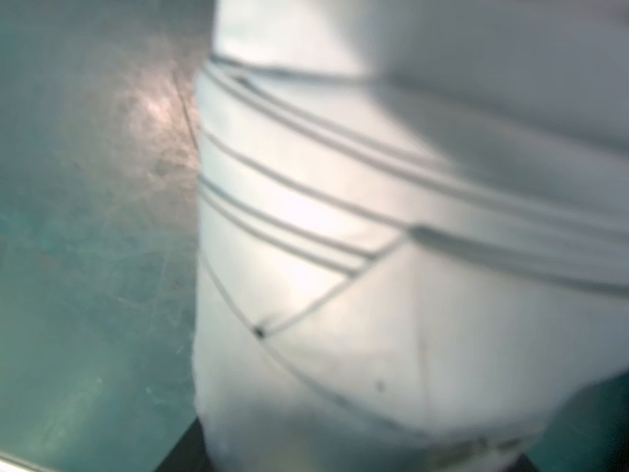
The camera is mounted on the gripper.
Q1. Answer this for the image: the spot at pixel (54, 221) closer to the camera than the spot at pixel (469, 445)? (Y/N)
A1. N

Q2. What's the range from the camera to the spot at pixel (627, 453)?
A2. Approx. 11.2 cm

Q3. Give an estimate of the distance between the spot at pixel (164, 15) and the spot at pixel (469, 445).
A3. Approx. 9.8 cm

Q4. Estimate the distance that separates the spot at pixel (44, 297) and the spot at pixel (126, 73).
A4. Approx. 7.8 cm

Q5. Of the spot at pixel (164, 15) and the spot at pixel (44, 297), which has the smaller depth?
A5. The spot at pixel (164, 15)

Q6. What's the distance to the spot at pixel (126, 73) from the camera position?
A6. Approx. 7.0 cm

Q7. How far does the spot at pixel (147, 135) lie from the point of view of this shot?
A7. Approx. 7.7 cm

